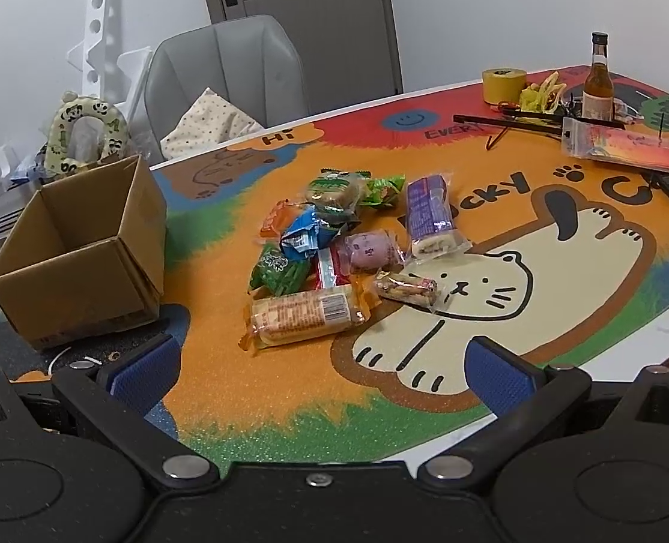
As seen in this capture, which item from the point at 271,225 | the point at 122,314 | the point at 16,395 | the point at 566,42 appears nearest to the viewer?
the point at 16,395

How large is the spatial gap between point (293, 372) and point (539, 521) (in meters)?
0.311

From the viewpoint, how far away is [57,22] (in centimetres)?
158.8

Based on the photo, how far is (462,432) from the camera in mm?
282

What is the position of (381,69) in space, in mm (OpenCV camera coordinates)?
(254, -1062, 2198)

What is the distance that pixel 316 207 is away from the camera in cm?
43.0

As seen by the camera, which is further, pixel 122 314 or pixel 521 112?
pixel 521 112

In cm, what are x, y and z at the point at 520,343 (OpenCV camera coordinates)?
(14.5, 5.8, 32.9)

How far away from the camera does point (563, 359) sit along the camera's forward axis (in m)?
0.308

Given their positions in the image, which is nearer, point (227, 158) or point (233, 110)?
point (227, 158)

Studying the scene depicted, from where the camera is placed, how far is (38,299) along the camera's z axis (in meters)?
0.360

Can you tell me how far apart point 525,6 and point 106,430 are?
140.6 cm

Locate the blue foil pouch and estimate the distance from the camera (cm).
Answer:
[307, 237], 41.2 cm

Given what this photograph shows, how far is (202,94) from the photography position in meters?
1.224

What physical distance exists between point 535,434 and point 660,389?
0.111 ft

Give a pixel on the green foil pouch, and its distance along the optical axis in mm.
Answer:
(280,270), 400 mm

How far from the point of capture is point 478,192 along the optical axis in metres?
0.503

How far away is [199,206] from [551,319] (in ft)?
1.520

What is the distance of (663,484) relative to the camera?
4.7 centimetres
